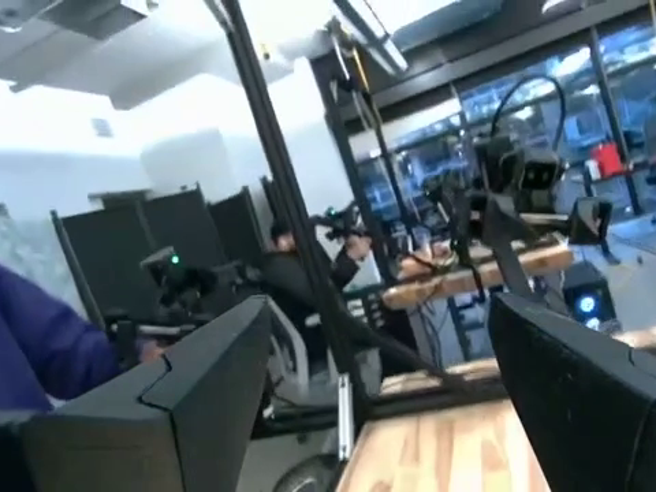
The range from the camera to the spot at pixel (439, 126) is 4.39 metres.
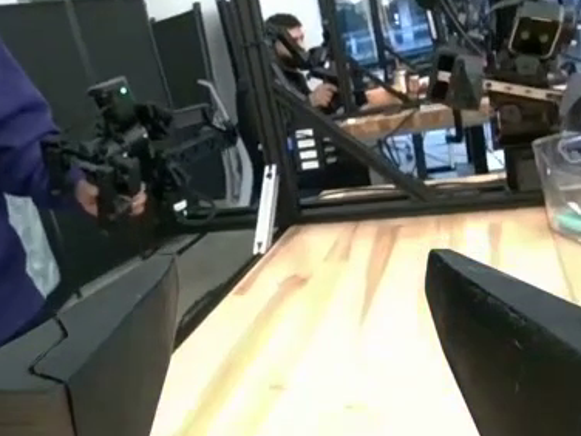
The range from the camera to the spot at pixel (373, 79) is 2.03 metres.
